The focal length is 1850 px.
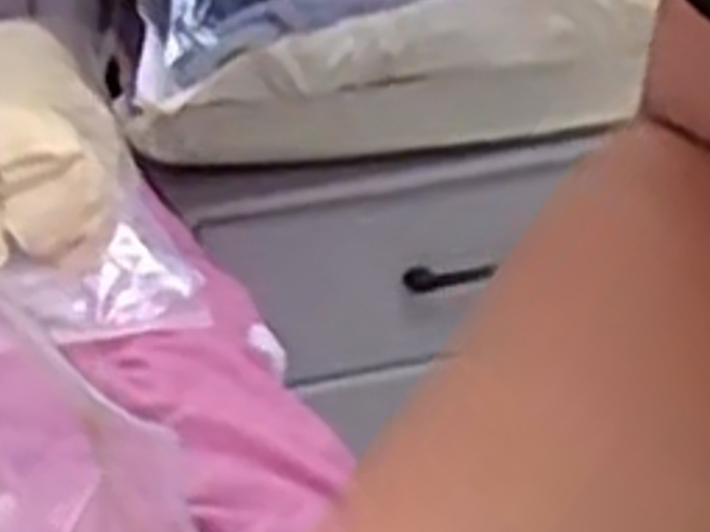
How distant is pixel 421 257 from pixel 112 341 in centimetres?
41.3

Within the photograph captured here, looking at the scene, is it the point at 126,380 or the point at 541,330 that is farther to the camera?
the point at 126,380

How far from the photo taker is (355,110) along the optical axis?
1313 mm

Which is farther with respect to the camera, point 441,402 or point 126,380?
point 126,380

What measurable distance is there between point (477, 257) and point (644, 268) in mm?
983

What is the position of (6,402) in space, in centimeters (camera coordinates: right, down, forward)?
(-18.0, 7.1, 94.6)

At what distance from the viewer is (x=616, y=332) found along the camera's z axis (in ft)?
1.237

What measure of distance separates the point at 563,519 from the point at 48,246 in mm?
716

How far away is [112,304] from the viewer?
99.9cm

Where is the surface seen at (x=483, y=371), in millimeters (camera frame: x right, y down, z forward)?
(25, 21, 369)

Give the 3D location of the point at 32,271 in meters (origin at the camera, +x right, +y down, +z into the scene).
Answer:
(-0.179, 0.003, 1.022)

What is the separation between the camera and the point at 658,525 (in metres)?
0.368

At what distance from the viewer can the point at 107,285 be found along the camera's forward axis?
3.291ft

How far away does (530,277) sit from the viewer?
380 mm

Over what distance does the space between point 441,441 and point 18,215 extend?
0.738m

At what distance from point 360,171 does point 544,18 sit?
6.57 inches

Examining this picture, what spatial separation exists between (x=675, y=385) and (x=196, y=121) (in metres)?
0.896

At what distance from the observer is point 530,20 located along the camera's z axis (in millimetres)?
1272

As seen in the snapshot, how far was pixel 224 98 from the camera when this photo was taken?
1253mm

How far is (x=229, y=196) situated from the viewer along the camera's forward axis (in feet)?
4.188
